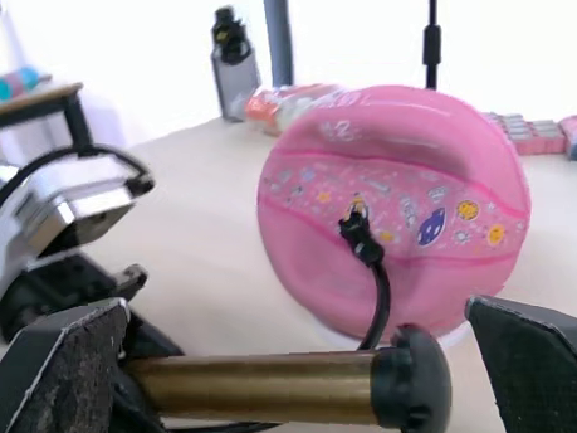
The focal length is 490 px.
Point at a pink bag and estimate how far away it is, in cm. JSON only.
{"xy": [434, 171], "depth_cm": 29.0}
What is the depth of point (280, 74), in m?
1.13
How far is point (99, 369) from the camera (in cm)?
8.8
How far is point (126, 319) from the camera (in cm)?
10.4
